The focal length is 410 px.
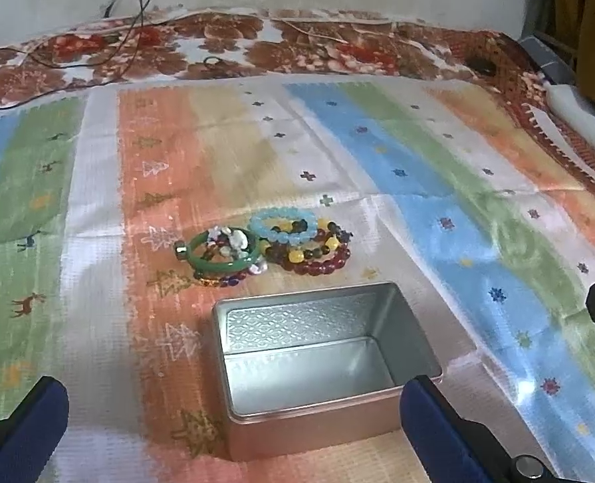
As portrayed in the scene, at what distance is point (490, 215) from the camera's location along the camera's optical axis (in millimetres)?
508

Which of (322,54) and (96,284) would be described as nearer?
(96,284)

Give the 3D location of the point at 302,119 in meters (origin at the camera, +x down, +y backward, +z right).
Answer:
(-0.196, -0.638, 0.011)

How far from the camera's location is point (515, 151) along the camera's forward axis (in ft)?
2.314

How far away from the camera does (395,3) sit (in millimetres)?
1034

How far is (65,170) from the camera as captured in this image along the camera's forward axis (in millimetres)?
461

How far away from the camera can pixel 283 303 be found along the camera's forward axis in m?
0.284

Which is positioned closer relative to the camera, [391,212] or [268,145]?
[391,212]

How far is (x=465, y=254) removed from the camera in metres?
0.445

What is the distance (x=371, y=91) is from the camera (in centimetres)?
79.4

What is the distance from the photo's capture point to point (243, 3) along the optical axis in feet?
3.064

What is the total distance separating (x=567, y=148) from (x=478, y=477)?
0.976 meters

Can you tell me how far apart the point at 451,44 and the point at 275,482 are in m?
1.191

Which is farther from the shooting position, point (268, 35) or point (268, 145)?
point (268, 35)

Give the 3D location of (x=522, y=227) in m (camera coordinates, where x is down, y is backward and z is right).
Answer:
(-0.024, -0.508, 0.316)

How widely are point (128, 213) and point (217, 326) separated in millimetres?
229

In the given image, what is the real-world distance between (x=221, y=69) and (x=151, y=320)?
62.7 centimetres
